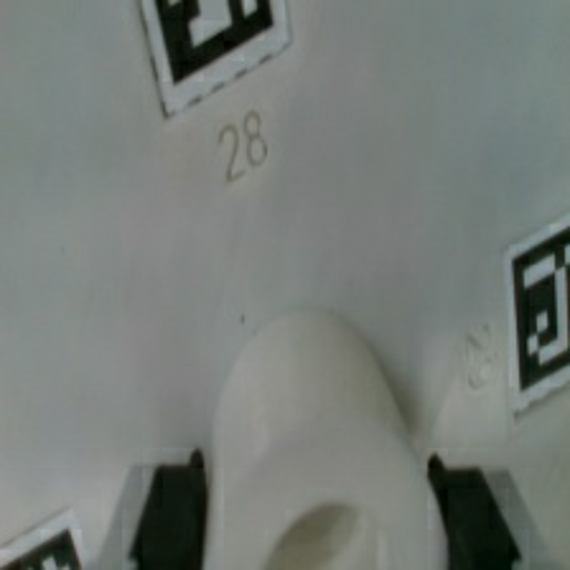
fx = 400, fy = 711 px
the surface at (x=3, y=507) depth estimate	0.09 m
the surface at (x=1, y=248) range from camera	0.08 m
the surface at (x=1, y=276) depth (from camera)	0.08 m
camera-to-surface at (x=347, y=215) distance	0.09 m
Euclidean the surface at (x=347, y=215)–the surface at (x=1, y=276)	0.07 m
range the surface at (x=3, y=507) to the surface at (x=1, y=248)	0.03 m
